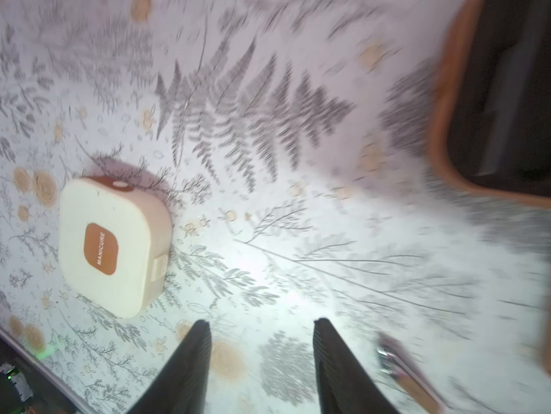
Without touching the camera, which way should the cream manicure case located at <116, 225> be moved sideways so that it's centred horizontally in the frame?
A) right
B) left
A
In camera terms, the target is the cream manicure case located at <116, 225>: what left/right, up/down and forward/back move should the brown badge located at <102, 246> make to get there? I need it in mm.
19mm right, 19mm up and 10mm back
